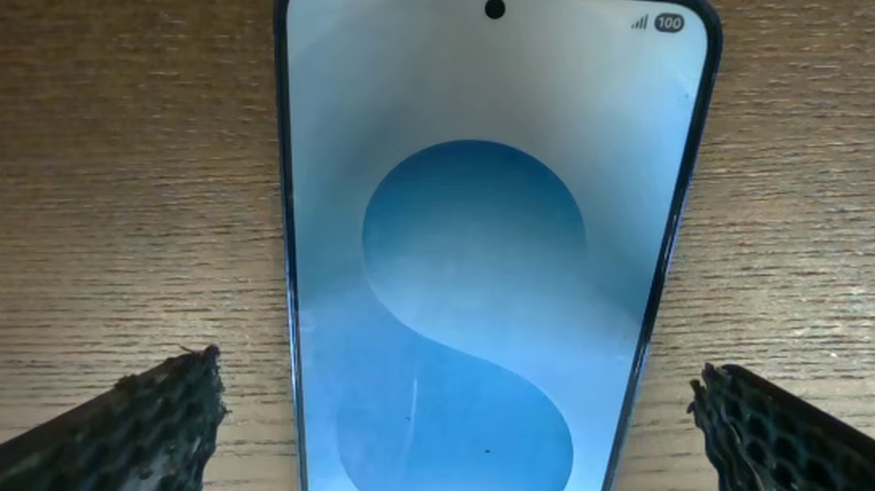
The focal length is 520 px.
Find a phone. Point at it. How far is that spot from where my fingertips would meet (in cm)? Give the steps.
Where the fingertips would meet: pixel (464, 387), depth ≈ 9.5 cm
Phone: pixel (495, 95), depth ≈ 9.2 cm
Forward = object depth - fingertip depth = 9.2 - 9.5 = -0.3 cm
Right of the fingertips ≈ 0.5 cm
Down from the fingertips ≈ -5.3 cm
Distance = sqrt(forward^2 + right^2 + down^2) = sqrt((-0.3)^2 + 0.5^2 + (-5.3)^2) = 5.3 cm
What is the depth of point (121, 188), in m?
0.11
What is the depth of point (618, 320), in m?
0.11
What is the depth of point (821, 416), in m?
0.07
